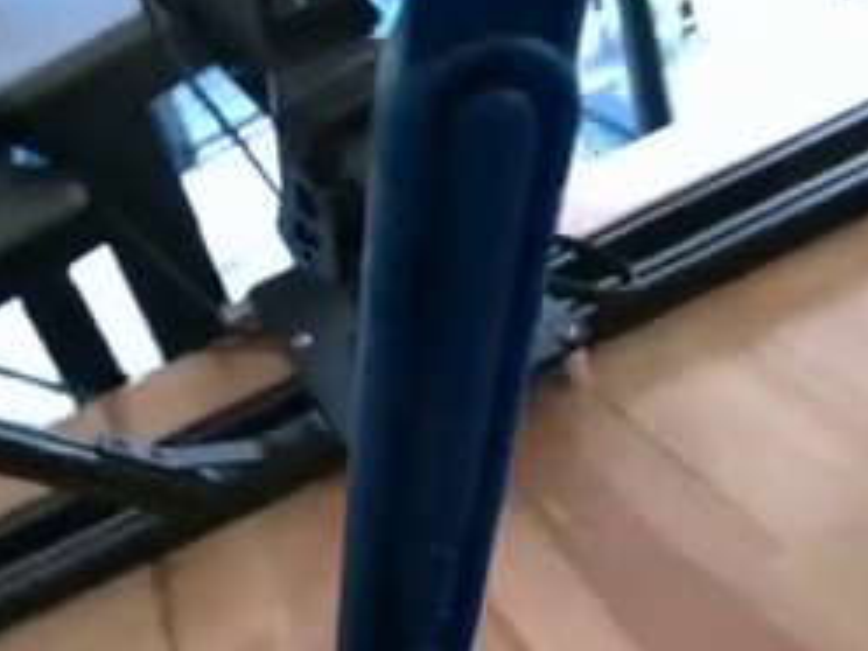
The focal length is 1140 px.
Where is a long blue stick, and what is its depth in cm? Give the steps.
Position in the image: (435, 397)
Opposite edges: (357, 374), (523, 398)
Apparent size = sqrt((523 - 357)**2 + (398 - 374)**2) = 168 px
True size ~ 1.1 cm
Distance from the camera = focal length * true size / apparent size = 1140 * 1.1 / 168 = 7.5 cm
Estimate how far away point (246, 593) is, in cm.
50.1
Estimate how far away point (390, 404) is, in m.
0.073
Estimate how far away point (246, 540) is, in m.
0.530
